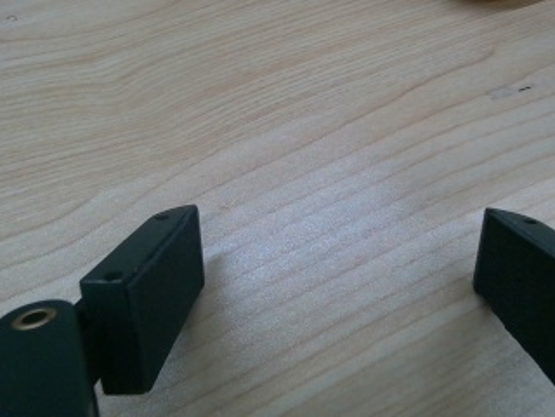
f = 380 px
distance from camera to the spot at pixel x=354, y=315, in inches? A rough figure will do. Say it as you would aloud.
four inches
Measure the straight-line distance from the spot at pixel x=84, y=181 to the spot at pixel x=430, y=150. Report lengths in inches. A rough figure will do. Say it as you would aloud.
five inches
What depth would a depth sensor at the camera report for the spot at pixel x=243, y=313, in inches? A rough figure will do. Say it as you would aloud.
four inches
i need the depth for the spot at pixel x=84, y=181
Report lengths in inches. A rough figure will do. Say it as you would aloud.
five inches
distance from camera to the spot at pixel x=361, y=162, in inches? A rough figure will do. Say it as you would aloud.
five inches
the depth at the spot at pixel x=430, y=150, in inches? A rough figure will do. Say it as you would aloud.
five inches
